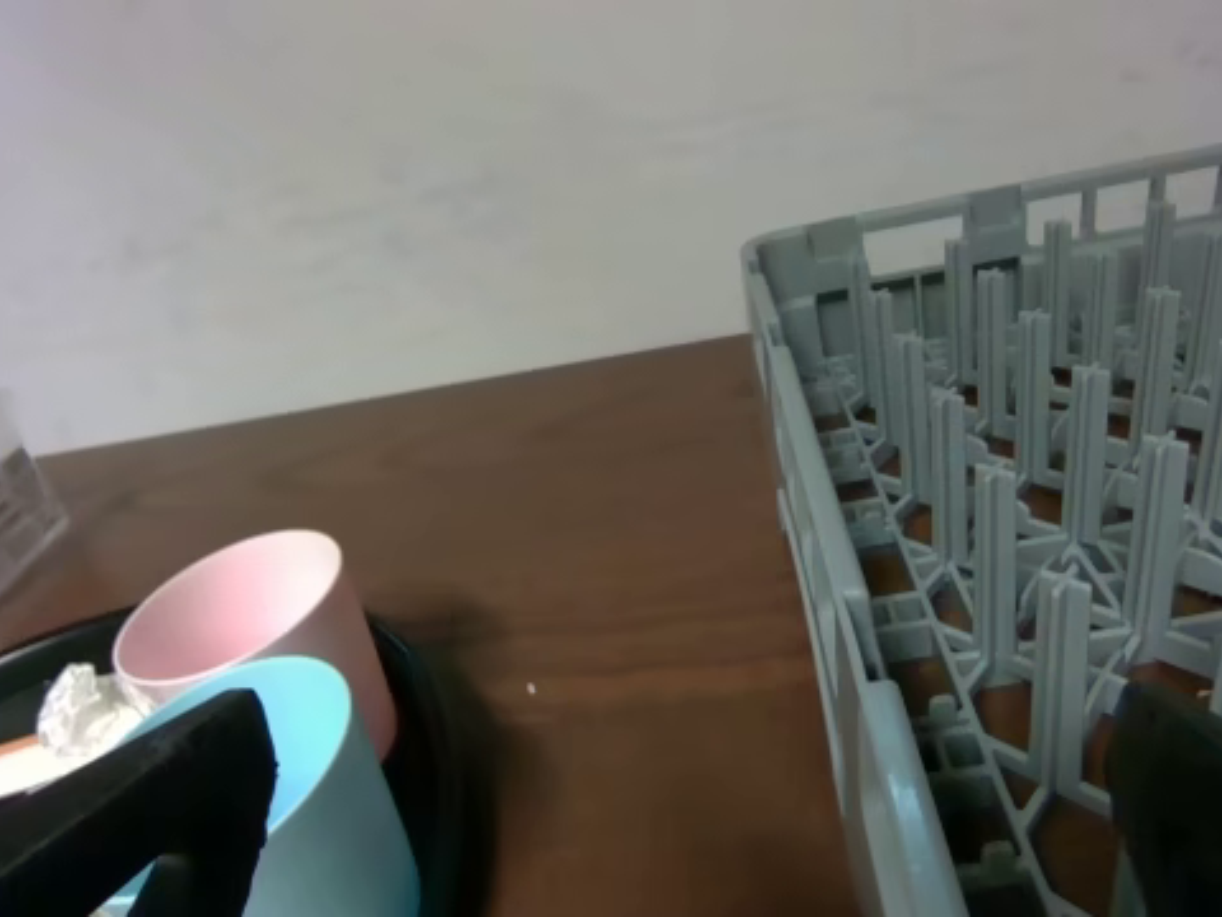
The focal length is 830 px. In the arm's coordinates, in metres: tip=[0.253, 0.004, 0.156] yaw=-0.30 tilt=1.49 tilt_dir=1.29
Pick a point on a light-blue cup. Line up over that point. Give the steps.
Light-blue cup: pixel (334, 867)
Spot straight below the gripper: below the picture
Error right in the picture ~ -0.113 m
Error up in the picture ~ 0.065 m
Picture right, in the arm's axes = (cos(yaw), sin(yaw)) = (cos(-0.30), sin(-0.30)) = (0.955, -0.296)
Picture up, in the arm's axes = (-sin(yaw), cos(yaw)) = (0.296, 0.955)
Move = error right * picture right + error up * picture up = -0.113 * (0.955, -0.296) + 0.065 * (0.296, 0.955) = (-0.089, 0.096) m
New position = tip + move = (0.253, 0.004) + (-0.089, 0.096) = (0.164, 0.100) m
Length of the move = sqrt((-0.089)**2 + 0.096**2) = 0.131 m
Lined up already (within 0.02 m)? 0.131 >= 0.02, so no
